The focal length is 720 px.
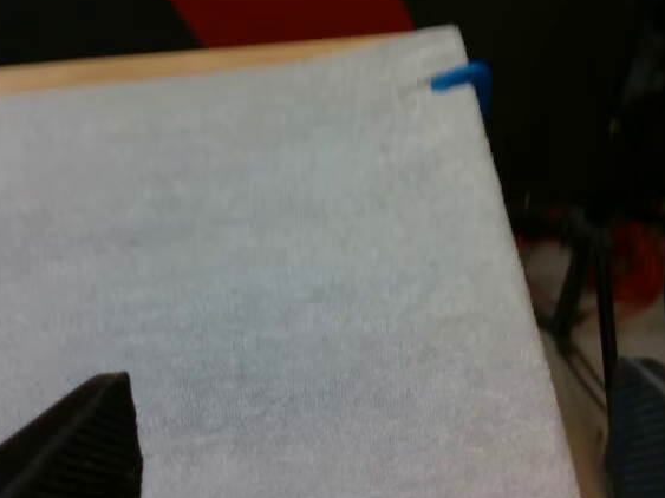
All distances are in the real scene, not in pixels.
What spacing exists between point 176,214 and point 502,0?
645 mm

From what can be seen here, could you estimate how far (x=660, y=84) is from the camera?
2.762ft

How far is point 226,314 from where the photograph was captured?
53.1cm

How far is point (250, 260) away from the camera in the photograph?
0.560 m

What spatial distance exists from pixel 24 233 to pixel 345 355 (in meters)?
0.284

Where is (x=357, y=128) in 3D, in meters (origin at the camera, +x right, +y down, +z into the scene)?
(0.022, -0.108, 0.641)

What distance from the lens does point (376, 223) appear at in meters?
0.576

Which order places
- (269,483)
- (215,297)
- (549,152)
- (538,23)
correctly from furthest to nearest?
(549,152), (538,23), (215,297), (269,483)

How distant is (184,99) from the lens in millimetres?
671

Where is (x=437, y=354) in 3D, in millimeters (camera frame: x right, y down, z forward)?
(74, 74, 503)

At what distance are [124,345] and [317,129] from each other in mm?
255

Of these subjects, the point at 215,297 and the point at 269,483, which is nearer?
the point at 269,483

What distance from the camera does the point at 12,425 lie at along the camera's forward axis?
485 millimetres

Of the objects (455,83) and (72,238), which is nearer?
(72,238)

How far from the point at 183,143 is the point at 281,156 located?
3.52 inches

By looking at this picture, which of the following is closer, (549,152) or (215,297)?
(215,297)

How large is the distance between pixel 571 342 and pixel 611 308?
0.171m

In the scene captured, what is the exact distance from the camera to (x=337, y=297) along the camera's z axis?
53.5 centimetres

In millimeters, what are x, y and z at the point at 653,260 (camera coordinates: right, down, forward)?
(600, 21, 1356)

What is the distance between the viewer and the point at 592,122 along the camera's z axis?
1213 mm

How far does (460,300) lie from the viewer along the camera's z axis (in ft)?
1.735

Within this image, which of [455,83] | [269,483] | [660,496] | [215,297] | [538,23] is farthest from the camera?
[538,23]

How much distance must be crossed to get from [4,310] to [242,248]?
7.19 inches
